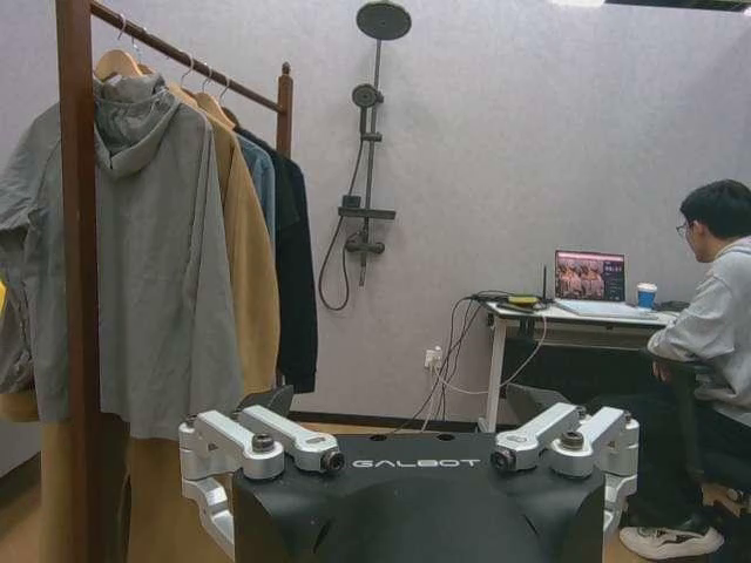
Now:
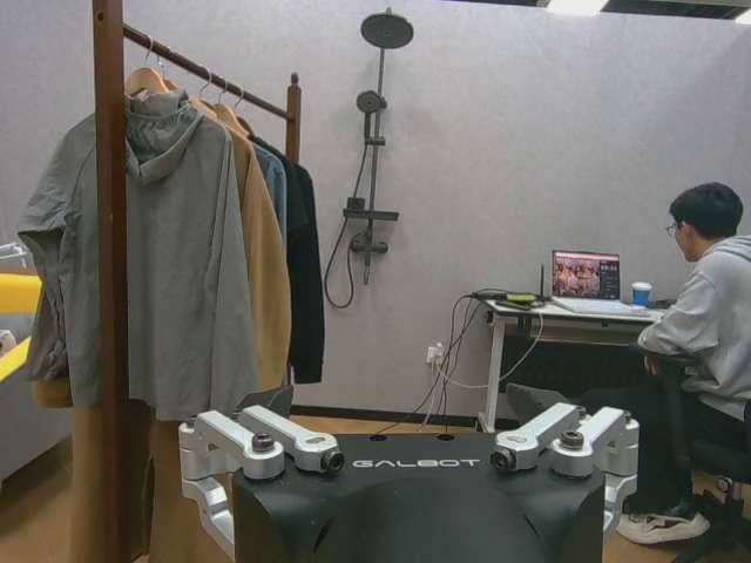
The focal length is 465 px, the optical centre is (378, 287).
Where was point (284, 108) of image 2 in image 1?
[275, 100]
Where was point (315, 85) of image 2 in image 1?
[308, 78]
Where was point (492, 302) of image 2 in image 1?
[493, 304]
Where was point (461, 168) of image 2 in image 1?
[461, 165]
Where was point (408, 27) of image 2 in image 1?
[406, 17]
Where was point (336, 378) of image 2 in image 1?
[331, 384]
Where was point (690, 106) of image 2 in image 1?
[697, 101]
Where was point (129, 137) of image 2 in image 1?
[99, 127]
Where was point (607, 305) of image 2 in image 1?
[612, 307]
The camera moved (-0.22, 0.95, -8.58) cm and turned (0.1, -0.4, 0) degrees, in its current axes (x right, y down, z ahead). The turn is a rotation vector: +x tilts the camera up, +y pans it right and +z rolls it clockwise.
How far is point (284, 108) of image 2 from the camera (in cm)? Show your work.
Match in image 1: (275, 100)
Lens distortion: small
Corrected for the turn = (275, 100) rotated by (-0.1, 0.4, 0) degrees = (278, 101)
Parallax in y = 101 - 108 = -7 px, too small to triangulate
Depth by eye ≈ 231.8 cm
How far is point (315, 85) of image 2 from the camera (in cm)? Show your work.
Match in image 1: (308, 78)
Lens distortion: small
Corrected for the turn = (308, 78) rotated by (-0.1, 0.4, 0) degrees = (311, 79)
Parallax in y = 79 - 85 = -6 px, too small to triangulate
Depth by eye ≈ 233.4 cm
